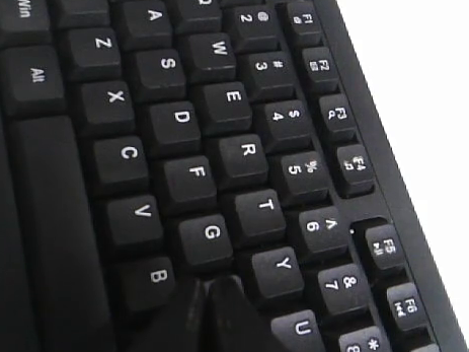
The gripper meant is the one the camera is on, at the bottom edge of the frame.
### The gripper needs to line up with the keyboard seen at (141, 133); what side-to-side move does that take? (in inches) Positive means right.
-0.7

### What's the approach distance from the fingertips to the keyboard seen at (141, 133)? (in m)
0.050

